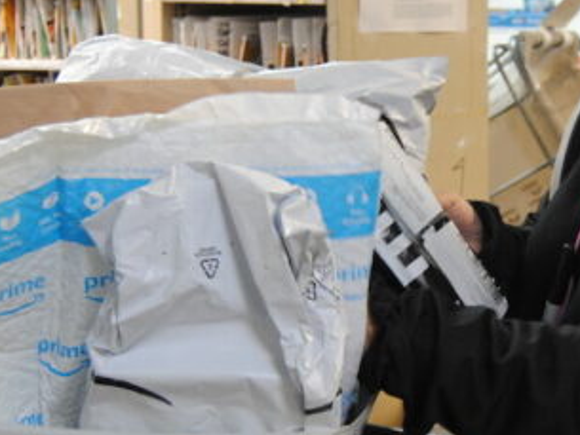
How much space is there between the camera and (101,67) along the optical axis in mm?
1150

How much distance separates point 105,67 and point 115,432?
16.9 inches

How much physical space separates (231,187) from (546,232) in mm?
629

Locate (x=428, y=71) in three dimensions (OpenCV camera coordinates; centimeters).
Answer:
(13, -14, 114)

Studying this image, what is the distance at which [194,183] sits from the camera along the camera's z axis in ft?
2.78

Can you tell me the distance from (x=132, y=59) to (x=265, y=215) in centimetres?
40

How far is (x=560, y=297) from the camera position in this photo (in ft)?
4.26

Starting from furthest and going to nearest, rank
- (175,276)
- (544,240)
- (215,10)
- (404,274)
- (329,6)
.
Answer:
(215,10) > (329,6) > (544,240) > (404,274) > (175,276)

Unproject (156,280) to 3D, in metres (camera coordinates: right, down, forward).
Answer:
(-0.09, 0.04, 0.83)

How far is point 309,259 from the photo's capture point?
32.5 inches

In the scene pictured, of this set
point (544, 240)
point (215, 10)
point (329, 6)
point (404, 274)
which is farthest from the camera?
point (215, 10)

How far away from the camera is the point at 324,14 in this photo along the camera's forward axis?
11.4 feet

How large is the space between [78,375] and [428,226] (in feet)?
1.09

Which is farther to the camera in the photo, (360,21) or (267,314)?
(360,21)

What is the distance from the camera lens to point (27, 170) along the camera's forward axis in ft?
2.86

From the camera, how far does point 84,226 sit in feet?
2.82

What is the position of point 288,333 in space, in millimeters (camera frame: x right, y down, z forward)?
(-1, 80, 819)

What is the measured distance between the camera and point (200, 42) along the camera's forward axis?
11.7ft

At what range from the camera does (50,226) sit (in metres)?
0.88

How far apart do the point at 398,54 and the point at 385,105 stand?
7.22 ft

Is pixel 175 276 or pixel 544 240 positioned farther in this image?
pixel 544 240

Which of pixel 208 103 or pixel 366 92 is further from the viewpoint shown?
pixel 366 92

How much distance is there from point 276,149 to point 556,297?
544 millimetres
